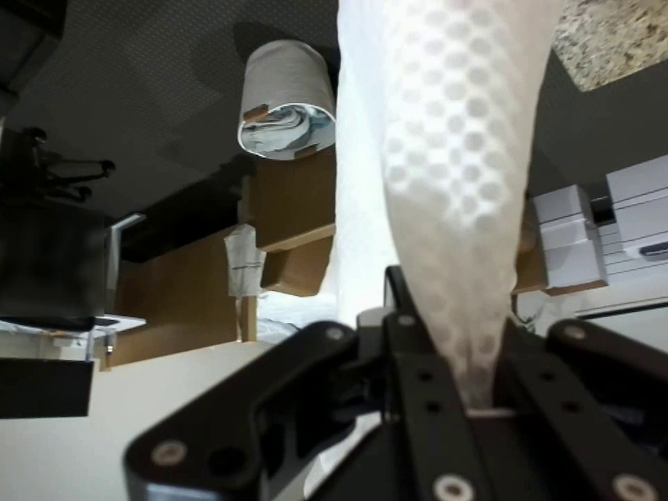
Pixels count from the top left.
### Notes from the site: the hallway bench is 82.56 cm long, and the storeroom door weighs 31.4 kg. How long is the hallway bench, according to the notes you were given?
The hallway bench is 82.56 cm long.

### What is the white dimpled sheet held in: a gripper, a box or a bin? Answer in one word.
Gripper

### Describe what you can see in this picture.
A black gripper is holding a white, dimpled piece of paper or cloth in front of a room with cardboard boxes, white boxes, a round grey bin and a dark floor.

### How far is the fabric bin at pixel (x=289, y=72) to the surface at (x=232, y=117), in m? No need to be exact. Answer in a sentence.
The Euclidean distance from the fabric bin at pixel (x=289, y=72) to the surface at (x=232, y=117) measures 0.6 m.

